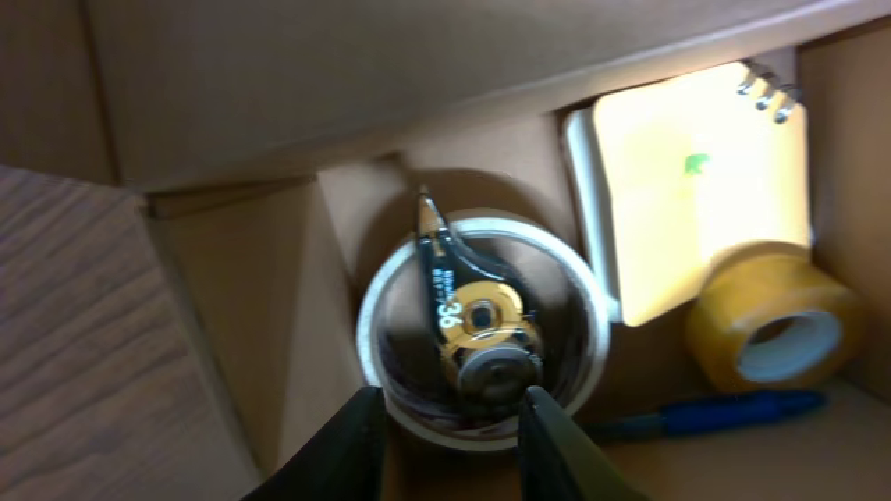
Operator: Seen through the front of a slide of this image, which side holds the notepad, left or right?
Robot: Right
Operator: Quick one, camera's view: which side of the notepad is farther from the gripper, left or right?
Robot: Right
